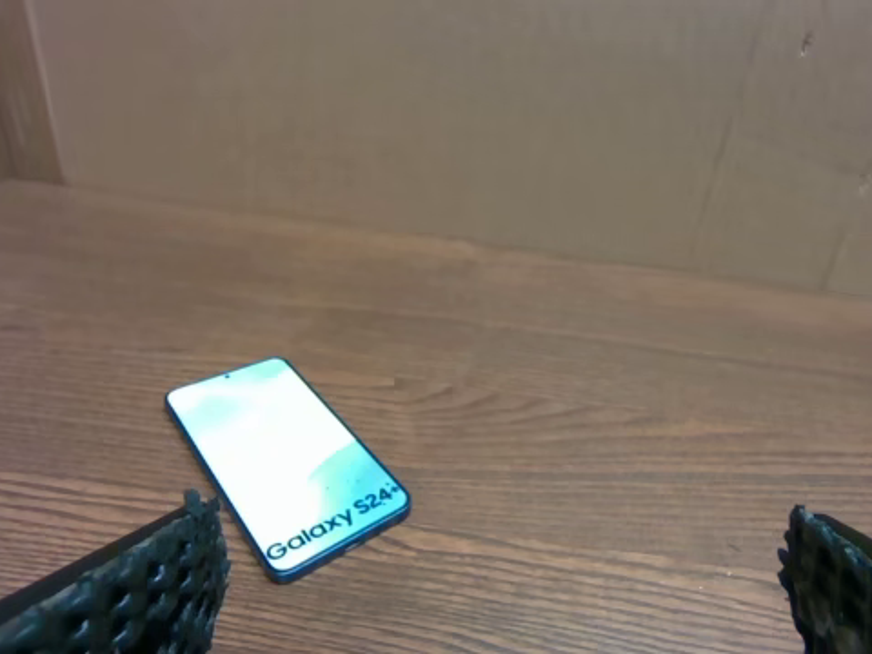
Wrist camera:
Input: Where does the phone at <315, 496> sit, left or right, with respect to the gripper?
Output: left
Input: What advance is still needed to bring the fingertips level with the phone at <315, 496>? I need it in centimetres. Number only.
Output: 15.9
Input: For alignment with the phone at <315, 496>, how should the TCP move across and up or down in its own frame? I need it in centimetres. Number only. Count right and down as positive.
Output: (-9.9, 13.5)
